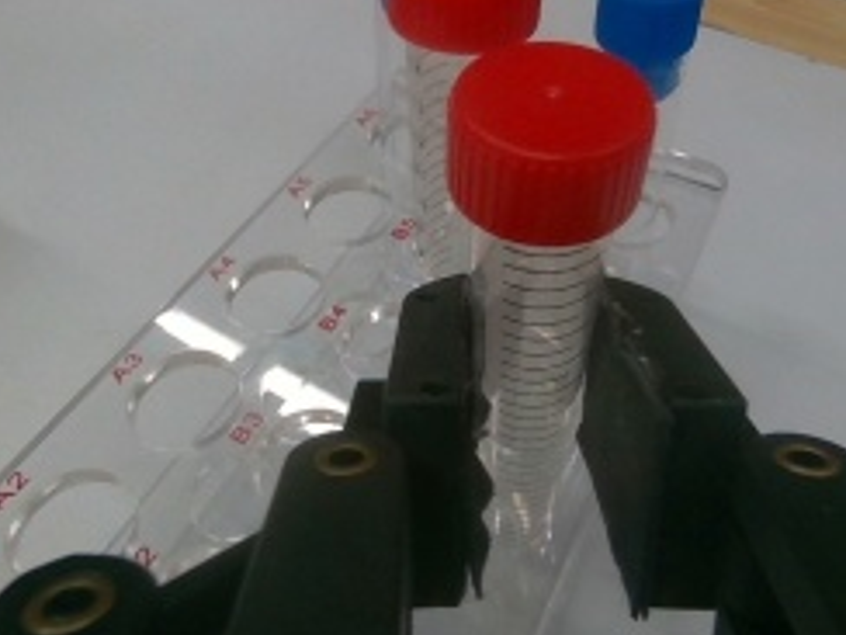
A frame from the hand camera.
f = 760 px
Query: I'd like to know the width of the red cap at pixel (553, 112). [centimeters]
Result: 1.6 cm
